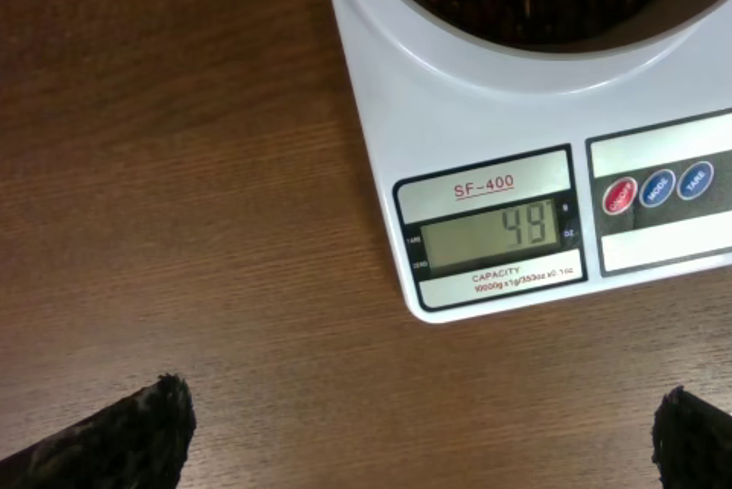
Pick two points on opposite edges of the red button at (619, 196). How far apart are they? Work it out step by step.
True size: about 1.6 cm
Opposite edges: (605, 211), (635, 181)
Apparent size = sqrt((635 - 605)^2 + (211 - 181)^2) = 42 px
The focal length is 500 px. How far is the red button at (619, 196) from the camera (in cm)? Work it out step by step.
Depth = focal length * true size / apparent size = 500 * 1.6 / 42 = 19.0 cm
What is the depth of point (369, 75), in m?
0.177
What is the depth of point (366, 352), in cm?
22.3
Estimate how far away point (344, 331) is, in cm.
22.2
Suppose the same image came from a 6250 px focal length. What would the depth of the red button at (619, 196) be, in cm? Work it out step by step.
Depth = focal length * true size / apparent size = 6250 * 1.6 / 42 = 238.1 cm
